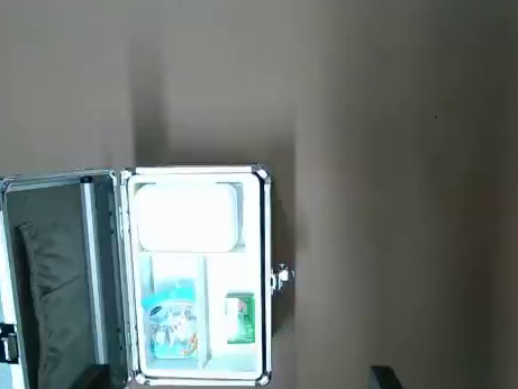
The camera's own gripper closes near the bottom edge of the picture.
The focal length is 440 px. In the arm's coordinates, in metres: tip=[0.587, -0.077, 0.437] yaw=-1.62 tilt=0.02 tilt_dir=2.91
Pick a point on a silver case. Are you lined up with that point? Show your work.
Silver case: pixel (198, 277)
Going straight down, the gripper lands at: (265, 231)
Offset right in the image ~ -0.080 m
Offset up in the image ~ -0.058 m
Image right, in the arm's axes = (cos(yaw), sin(yaw)) = (cos(-1.62), sin(-1.62)) = (-0.049, -0.999)
Image up, in the arm's axes = (-sin(yaw), cos(yaw)) = (0.999, -0.049)
Move = offset right * image right + offset up * image up = -0.080 * (-0.049, -0.999) + (-0.058) * (0.999, -0.049) = (-0.054, 0.083) m
Target = tip + move = (0.587, -0.077) + (-0.054, 0.083) = (0.533, 0.006) m
Distance to move = sqrt((-0.054)**2 + 0.083**2) = 0.099 m
Lined up (within 0.02 m)? 0.099 >= 0.02, so no
